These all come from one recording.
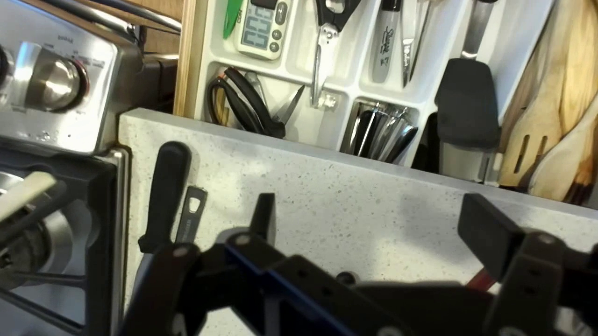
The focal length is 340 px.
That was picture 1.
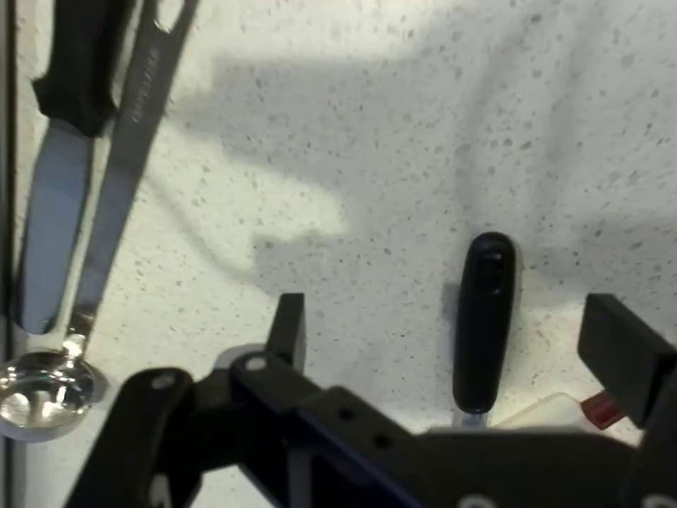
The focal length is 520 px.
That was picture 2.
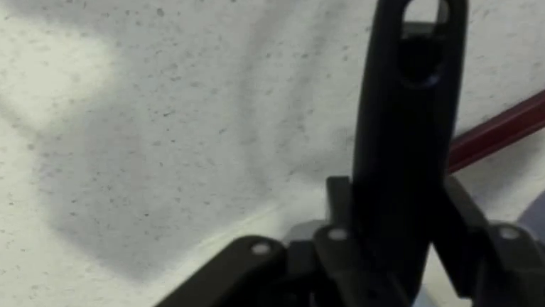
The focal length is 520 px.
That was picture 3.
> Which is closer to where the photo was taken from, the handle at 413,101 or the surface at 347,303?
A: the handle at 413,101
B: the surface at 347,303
B: the surface at 347,303
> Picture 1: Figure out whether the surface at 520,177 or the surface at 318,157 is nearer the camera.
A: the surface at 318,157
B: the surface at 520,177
A: the surface at 318,157
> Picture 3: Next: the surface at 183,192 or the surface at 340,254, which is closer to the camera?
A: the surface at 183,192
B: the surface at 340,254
B: the surface at 340,254
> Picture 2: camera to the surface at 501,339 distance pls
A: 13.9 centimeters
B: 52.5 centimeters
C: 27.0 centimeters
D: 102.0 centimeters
C: 27.0 centimeters
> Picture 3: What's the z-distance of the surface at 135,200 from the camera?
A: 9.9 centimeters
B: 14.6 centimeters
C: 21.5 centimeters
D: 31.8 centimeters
D: 31.8 centimeters
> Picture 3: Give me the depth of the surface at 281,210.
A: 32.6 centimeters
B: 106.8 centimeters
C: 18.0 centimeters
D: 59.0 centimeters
A: 32.6 centimeters
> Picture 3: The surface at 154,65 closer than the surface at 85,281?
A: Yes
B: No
A: Yes
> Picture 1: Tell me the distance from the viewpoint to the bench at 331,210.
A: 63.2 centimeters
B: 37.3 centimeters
B: 37.3 centimeters
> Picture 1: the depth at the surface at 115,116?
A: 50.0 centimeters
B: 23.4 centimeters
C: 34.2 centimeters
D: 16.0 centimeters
C: 34.2 centimeters
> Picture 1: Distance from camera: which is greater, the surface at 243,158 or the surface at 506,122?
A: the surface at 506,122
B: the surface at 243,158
A: the surface at 506,122
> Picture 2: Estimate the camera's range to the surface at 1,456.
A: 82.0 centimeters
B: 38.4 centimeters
B: 38.4 centimeters
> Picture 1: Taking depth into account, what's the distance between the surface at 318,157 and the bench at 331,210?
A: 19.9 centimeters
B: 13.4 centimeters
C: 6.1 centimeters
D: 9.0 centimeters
C: 6.1 centimeters
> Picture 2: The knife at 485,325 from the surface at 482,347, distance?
1.3 centimeters.
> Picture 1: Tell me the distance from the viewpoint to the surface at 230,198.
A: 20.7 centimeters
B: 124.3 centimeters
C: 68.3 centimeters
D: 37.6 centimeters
D: 37.6 centimeters
